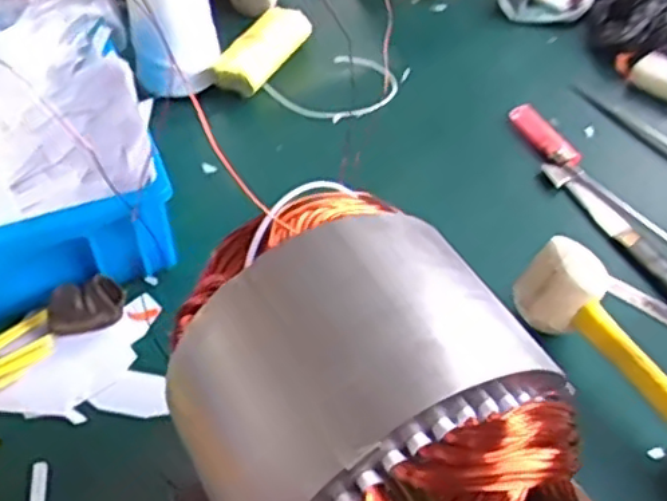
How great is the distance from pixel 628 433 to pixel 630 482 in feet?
0.103

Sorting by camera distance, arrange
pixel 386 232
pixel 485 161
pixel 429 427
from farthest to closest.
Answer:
pixel 485 161 > pixel 386 232 > pixel 429 427

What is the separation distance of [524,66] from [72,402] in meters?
0.510

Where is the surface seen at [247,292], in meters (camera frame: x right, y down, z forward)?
(-0.035, 0.017, 0.333)

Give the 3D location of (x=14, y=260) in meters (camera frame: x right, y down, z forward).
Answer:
(-0.206, 0.006, 0.531)

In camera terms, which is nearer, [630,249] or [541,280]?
[541,280]

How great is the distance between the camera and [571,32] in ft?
2.627

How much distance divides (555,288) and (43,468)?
33.0 centimetres

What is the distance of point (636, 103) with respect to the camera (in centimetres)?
73.1

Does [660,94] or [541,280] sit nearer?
[541,280]

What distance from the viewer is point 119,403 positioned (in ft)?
1.691

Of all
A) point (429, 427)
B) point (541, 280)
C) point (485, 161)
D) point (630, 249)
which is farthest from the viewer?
point (485, 161)

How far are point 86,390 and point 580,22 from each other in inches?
23.75

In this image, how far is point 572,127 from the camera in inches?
27.68

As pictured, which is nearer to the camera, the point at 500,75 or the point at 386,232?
the point at 386,232

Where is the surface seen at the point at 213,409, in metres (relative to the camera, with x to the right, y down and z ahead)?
(-0.049, 0.066, 0.335)

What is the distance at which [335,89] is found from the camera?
742 millimetres

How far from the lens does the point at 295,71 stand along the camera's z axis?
0.750 metres

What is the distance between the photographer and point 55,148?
0.582 m

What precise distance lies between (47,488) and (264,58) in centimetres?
40.4

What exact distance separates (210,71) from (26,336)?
0.294m

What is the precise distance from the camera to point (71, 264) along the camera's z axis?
0.552 m

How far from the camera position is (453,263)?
0.358 meters
